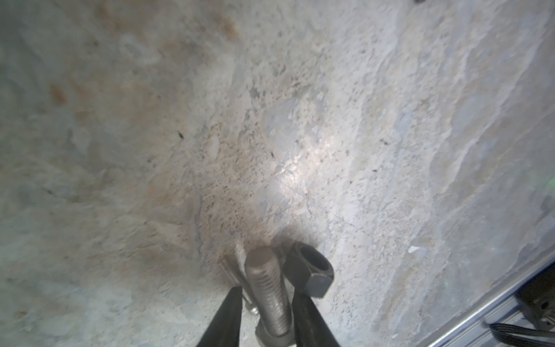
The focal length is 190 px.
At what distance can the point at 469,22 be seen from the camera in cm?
7.3

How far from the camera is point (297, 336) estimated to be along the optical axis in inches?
3.25

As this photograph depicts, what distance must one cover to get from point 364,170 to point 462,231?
3.51 inches

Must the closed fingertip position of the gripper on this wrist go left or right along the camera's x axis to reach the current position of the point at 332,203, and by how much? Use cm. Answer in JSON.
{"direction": "right", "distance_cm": 3.1}

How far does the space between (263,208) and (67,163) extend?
0.228 ft

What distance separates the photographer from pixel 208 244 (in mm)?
86

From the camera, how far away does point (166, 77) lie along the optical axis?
2.39 inches

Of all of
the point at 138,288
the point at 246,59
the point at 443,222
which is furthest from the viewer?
the point at 443,222

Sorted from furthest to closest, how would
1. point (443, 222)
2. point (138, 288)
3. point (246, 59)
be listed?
point (443, 222) → point (138, 288) → point (246, 59)

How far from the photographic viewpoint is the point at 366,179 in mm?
91

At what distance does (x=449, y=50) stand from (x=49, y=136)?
0.143 meters

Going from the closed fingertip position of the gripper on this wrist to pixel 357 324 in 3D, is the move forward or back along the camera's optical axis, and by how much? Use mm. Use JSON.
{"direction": "forward", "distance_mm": 42}

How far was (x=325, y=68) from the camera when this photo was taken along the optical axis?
0.226 feet

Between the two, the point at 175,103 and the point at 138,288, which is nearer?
the point at 175,103

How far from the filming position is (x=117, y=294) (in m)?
0.087

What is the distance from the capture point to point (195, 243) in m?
0.085

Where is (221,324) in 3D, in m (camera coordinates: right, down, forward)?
(-0.016, 0.046, 0.067)

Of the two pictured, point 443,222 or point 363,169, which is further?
point 443,222

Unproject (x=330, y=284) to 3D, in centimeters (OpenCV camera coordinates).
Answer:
(2.7, 4.1, 8.4)

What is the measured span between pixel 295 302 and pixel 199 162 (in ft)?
0.222

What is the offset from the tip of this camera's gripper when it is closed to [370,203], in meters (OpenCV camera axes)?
(0.051, -0.042, 0.002)

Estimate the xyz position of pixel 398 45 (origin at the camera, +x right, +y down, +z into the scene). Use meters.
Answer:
(0.048, -0.047, 0.071)

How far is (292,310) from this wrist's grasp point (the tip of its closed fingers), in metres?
0.014

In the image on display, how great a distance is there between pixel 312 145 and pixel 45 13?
85 mm

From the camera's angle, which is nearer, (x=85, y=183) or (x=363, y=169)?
(x=85, y=183)

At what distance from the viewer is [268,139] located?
0.074m

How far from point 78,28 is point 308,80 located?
0.068 metres
